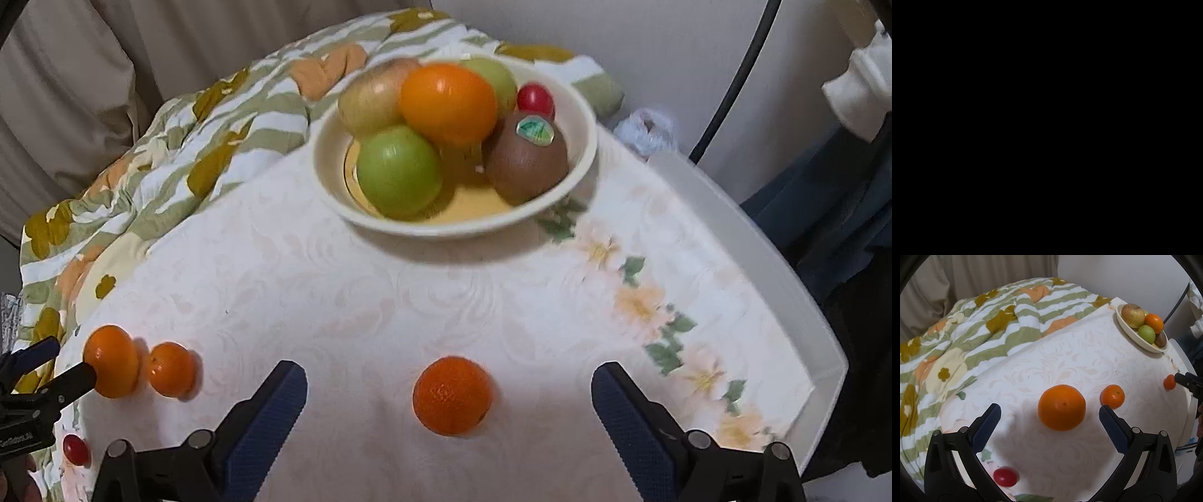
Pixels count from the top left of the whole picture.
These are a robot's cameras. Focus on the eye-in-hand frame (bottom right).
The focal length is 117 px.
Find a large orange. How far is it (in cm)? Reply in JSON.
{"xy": [1062, 407], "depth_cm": 11.8}
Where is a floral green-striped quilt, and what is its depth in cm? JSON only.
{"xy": [966, 331], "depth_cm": 48.8}
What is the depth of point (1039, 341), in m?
0.240
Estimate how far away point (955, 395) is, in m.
0.169
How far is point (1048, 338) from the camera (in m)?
0.237
